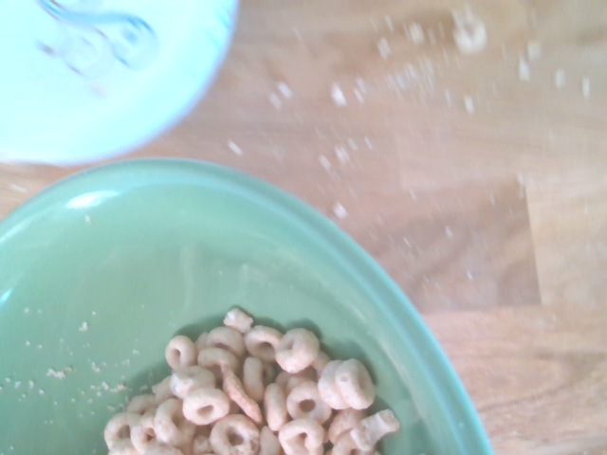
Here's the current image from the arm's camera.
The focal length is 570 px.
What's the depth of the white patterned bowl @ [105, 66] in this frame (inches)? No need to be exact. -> Approximately 9in.
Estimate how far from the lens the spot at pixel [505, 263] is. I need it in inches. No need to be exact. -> The camera is 9in from the spot at pixel [505, 263].
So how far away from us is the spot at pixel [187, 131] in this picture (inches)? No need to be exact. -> Roughly 9in from the viewpoint.
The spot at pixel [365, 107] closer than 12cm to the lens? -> No
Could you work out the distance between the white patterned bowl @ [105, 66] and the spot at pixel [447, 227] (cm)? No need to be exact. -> They're about 15cm apart.
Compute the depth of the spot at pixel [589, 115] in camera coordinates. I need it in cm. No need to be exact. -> Looks like 23cm.
